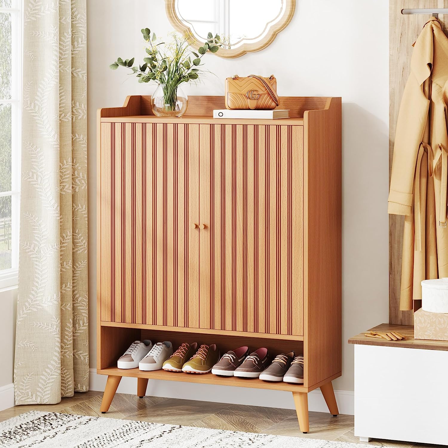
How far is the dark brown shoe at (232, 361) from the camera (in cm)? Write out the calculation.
Opposite edges: (212, 373), (248, 347)
Actual size across the view: about 18.5 cm
Size in pixels = sqrt((248 - 212)^2 + (373 - 347)^2) = 44 px
Focal length: about 1250 px
Distance = focal length * actual size / size in pixels = 1250 * 18.5 / 44 = 525.6 cm
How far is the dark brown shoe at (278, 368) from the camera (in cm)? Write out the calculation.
Opposite edges: (293, 352), (266, 381)
Actual size across the view: about 16.2 cm
Size in pixels = sqrt((293 - 266)^2 + (381 - 352)^2) = 40 px
Distance = focal length * actual size / size in pixels = 1250 * 16.2 / 40 = 506.2 cm
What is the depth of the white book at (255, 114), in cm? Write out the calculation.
Opposite edges: (213, 113), (288, 114)
Actual size across the view: about 30.6 cm
Size in pixels = sqrt((288 - 213)^2 + (114 - 113)^2) = 75 px
Distance = focal length * actual size / size in pixels = 1250 * 30.6 / 75 = 510.0 cm
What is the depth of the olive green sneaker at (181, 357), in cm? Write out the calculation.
Opposite edges: (195, 342), (173, 371)
Actual size across the view: about 15.6 cm
Size in pixels = sqrt((195 - 173)^2 + (371 - 342)^2) = 36 px
Distance = focal length * actual size / size in pixels = 1250 * 15.6 / 36 = 541.7 cm
